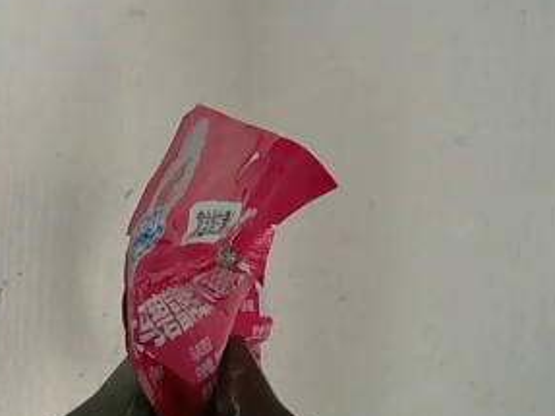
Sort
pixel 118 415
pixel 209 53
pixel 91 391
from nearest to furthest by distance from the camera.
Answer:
pixel 118 415 → pixel 91 391 → pixel 209 53

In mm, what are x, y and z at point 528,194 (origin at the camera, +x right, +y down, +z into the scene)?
(115, -6, 358)

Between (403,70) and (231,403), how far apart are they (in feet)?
0.818

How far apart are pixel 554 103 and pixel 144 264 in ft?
0.959

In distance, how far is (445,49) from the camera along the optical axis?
340 millimetres

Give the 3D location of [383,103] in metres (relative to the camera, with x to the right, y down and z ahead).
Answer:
(0.044, -0.043, 0.326)

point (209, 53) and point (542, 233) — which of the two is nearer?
point (209, 53)

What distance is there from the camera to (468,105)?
34.5cm

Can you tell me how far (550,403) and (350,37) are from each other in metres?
0.195

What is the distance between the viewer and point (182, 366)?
0.375ft

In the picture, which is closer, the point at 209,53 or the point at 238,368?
the point at 238,368

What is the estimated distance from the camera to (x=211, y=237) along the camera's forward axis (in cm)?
12.5

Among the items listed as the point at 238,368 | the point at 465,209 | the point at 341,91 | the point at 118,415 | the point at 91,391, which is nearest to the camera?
the point at 118,415

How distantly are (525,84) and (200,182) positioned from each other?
0.868 ft

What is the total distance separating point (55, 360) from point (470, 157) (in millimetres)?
199

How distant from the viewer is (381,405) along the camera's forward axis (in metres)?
0.322

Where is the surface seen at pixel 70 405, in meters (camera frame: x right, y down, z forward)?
(-0.075, 0.072, 0.266)

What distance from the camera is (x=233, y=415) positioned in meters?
0.099

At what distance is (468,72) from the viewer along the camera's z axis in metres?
0.345

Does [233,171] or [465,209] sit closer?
[233,171]

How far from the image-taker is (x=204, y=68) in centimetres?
29.2

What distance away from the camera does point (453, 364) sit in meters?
0.338

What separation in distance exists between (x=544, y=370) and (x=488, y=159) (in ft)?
0.340
